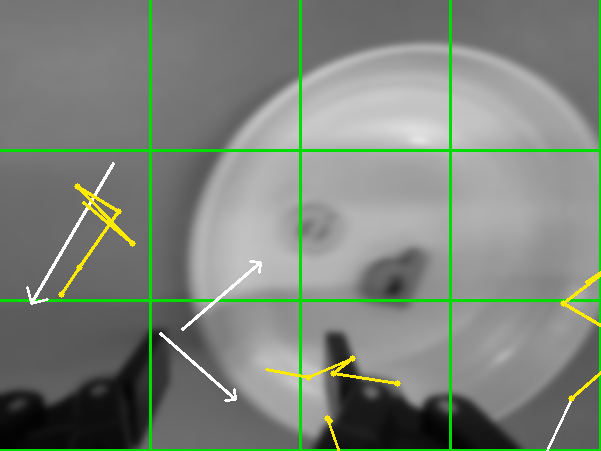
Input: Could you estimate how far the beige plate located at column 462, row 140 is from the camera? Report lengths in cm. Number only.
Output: 19.7
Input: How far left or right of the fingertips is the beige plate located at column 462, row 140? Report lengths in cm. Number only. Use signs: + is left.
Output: -10.2
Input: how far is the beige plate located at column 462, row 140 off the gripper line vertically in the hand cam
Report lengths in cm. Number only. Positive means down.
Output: -8.7
